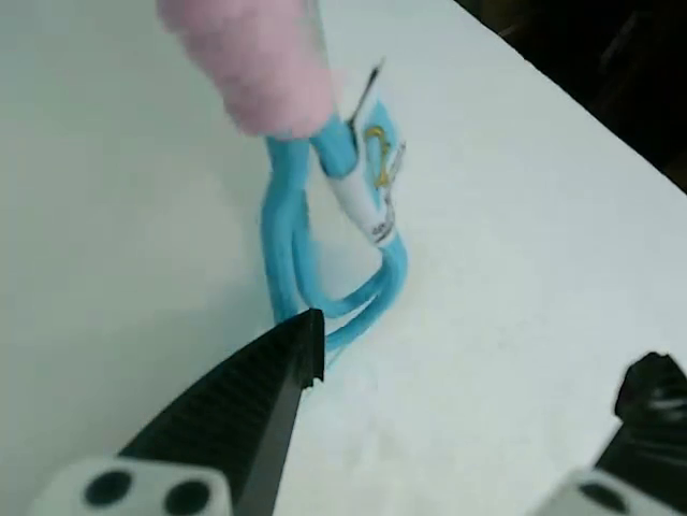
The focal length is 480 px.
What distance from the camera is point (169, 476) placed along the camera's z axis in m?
0.075

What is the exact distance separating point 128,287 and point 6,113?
4.86 inches

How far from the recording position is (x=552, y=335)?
25.8 centimetres

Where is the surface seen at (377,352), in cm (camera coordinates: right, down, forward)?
(1.1, 4.6, 23.6)

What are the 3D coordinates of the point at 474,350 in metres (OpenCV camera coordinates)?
(0.061, 0.047, 0.246)

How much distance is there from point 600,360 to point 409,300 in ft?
0.347

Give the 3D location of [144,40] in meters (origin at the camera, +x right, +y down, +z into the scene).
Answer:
(-0.130, -0.134, 0.299)

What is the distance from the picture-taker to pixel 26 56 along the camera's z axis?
10.91 inches

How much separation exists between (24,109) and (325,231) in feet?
0.574

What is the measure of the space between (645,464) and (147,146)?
0.859ft

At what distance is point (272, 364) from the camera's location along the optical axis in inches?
4.31

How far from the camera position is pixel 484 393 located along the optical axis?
236mm

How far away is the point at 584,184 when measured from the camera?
31.4cm

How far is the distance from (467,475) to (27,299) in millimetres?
212

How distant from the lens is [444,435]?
0.223 m

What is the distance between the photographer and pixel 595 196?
310 millimetres

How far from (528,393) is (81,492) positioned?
213 mm

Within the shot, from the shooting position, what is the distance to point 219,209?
0.255 meters
